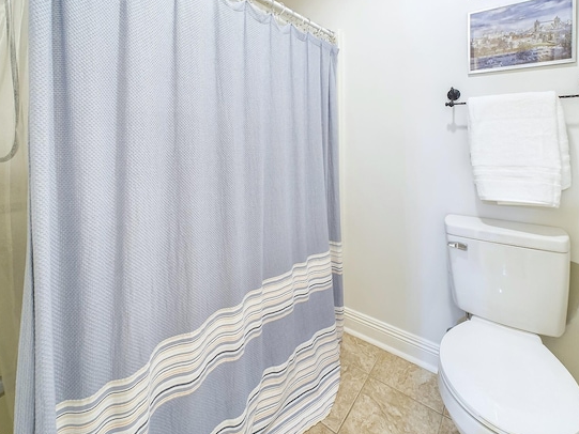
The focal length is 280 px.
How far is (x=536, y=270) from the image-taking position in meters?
1.05

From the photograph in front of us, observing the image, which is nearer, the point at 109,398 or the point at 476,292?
the point at 109,398

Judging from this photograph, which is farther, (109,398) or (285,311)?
(285,311)

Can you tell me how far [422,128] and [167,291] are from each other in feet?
4.44

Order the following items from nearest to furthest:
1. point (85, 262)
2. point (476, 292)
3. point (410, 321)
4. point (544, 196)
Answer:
point (85, 262)
point (544, 196)
point (476, 292)
point (410, 321)

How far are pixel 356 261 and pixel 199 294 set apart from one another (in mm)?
1091

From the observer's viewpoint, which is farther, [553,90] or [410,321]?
[410,321]

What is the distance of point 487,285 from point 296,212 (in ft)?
2.91

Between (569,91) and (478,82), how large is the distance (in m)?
0.32

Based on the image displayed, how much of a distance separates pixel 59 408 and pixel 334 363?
1201 mm

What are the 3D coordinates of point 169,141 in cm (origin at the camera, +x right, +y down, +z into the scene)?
(-36, -23, 86)

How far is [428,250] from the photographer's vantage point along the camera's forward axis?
145cm

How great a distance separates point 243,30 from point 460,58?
0.99m

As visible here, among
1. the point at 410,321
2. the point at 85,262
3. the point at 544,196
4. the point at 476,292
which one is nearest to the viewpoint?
the point at 85,262

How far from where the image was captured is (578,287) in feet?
3.59

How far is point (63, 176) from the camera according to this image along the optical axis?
0.69 meters

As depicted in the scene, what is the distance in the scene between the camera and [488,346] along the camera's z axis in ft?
3.35

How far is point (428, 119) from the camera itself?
4.46 ft

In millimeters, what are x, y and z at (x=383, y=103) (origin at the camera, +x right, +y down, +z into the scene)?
(523, -632, 1498)

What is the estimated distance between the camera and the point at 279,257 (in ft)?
4.12

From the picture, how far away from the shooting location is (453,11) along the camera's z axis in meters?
1.23

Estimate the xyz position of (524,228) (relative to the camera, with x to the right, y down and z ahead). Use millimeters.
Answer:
(989, 47, 1123)

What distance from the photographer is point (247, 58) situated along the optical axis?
1040mm
